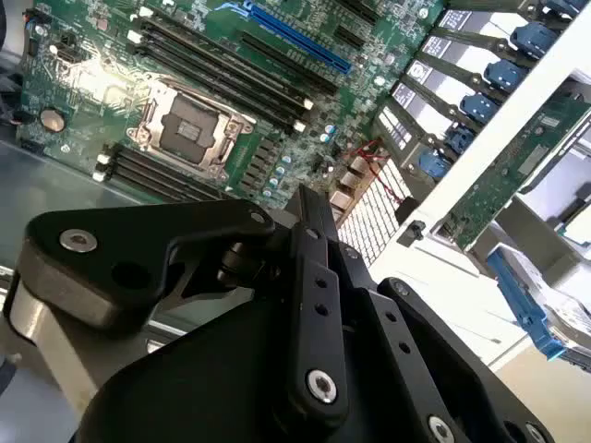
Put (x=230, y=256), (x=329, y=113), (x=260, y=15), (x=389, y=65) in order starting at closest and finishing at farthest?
(x=230, y=256)
(x=260, y=15)
(x=389, y=65)
(x=329, y=113)

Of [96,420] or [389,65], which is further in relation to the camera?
[389,65]

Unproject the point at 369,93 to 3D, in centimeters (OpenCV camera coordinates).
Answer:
(6.6, -11.1, 31.9)

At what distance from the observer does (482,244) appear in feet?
1.291

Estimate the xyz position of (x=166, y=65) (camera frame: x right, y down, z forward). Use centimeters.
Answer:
(-10.8, -13.1, 30.5)

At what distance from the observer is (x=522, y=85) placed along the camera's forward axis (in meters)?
0.172

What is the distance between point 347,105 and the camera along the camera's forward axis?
32.5 cm

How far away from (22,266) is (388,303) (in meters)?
0.083

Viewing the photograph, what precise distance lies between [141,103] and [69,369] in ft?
1.007

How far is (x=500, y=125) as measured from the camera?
0.182 metres

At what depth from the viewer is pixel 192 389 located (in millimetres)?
59

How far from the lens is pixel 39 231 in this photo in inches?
2.65

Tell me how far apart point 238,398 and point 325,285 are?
3.8 cm

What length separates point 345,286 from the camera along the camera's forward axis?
0.109 m

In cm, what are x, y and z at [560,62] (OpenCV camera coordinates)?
(12.2, -7.3, 16.6)

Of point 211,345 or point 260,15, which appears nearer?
point 211,345

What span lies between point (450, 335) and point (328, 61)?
10.24 inches

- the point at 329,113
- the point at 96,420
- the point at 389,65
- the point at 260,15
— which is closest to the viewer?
the point at 96,420

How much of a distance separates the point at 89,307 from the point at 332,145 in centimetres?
30.1

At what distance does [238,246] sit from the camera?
0.336 feet

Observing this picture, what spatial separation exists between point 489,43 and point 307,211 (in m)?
0.159

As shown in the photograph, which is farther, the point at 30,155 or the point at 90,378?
the point at 30,155

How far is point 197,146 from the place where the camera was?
0.341 m
